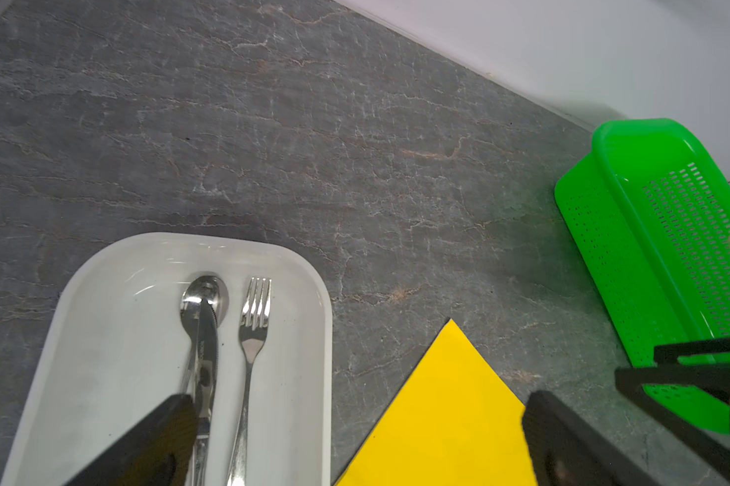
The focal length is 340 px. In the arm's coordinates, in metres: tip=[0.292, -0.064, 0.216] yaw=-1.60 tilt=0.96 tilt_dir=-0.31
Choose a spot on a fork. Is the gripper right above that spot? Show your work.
Fork: pixel (252, 331)
Where the gripper would land: (254, 402)
Gap right in the picture: about -0.007 m
Gap up in the picture: about 0.050 m
Picture right, in the arm's axes = (cos(yaw), sin(yaw)) = (cos(-1.60), sin(-1.60)) = (-0.029, -1.000)
Picture up, in the arm's axes = (-sin(yaw), cos(yaw)) = (1.000, -0.029)
Move = gap right * picture right + gap up * picture up = -0.007 * (-0.029, -1.000) + 0.050 * (1.000, -0.029) = (0.050, 0.006) m
New position = tip + move = (0.292, -0.064) + (0.050, 0.006) = (0.342, -0.058) m
Length of the move = sqrt(0.050^2 + 0.006^2) = 0.050 m
Lined up (within 0.02 m)? 0.050 >= 0.02, so no
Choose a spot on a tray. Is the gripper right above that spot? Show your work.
Tray: pixel (116, 347)
Where the gripper would land: (254, 402)
Gap right in the picture: about -0.102 m
Gap up in the picture: about 0.035 m
Picture right, in the arm's axes = (cos(yaw), sin(yaw)) = (cos(-1.60), sin(-1.60)) = (-0.029, -1.000)
Picture up, in the arm's axes = (-sin(yaw), cos(yaw)) = (1.000, -0.029)
Move = gap right * picture right + gap up * picture up = -0.102 * (-0.029, -1.000) + 0.035 * (1.000, -0.029) = (0.038, 0.101) m
New position = tip + move = (0.292, -0.064) + (0.038, 0.101) = (0.330, 0.037) m
Length of the move = sqrt(0.038^2 + 0.101^2) = 0.108 m
Lined up (within 0.02 m)? 0.108 >= 0.02, so no
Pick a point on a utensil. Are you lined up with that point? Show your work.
Utensil: pixel (206, 293)
Where the gripper would land: (254, 402)
Gap right in the picture: about -0.048 m
Gap up in the picture: about 0.074 m
Picture right, in the arm's axes = (cos(yaw), sin(yaw)) = (cos(-1.60), sin(-1.60)) = (-0.029, -1.000)
Picture up, in the arm's axes = (-sin(yaw), cos(yaw)) = (1.000, -0.029)
Move = gap right * picture right + gap up * picture up = -0.048 * (-0.029, -1.000) + 0.074 * (1.000, -0.029) = (0.075, 0.046) m
New position = tip + move = (0.292, -0.064) + (0.075, 0.046) = (0.367, -0.018) m
Length of the move = sqrt(0.075^2 + 0.046^2) = 0.088 m
Lined up (within 0.02 m)? 0.088 >= 0.02, so no
